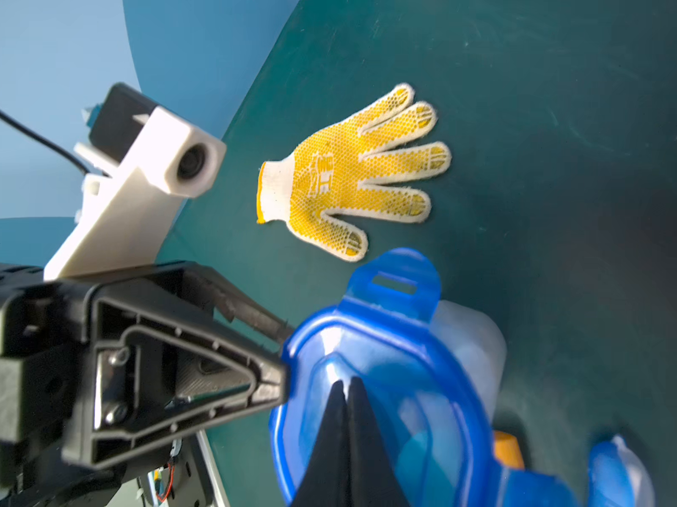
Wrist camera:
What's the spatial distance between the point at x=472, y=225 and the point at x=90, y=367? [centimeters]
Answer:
24.1
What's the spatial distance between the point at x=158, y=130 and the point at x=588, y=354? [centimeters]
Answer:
26.5
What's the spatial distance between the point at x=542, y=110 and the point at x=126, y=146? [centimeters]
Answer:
27.4
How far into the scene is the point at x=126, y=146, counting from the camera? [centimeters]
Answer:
13.2
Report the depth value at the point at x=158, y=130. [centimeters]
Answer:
12.2
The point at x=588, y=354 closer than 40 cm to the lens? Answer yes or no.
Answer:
Yes
